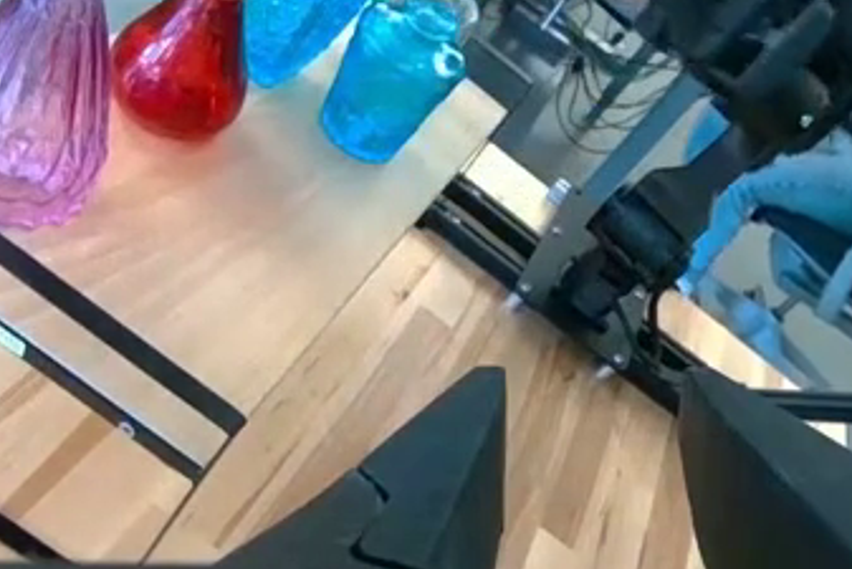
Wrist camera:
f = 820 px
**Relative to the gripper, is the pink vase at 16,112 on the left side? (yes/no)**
Yes.

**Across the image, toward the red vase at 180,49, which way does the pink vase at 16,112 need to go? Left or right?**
Right.

